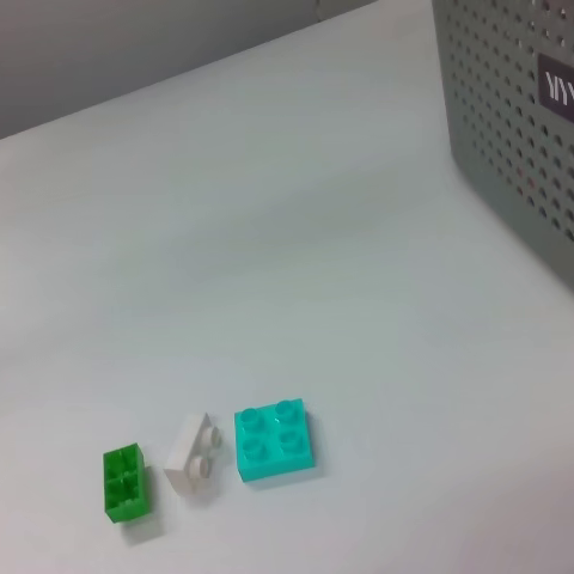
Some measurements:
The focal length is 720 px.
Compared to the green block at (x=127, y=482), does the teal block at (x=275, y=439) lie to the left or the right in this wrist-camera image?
right
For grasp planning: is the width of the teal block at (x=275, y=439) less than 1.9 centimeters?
no
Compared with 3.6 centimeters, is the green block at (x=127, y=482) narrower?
yes
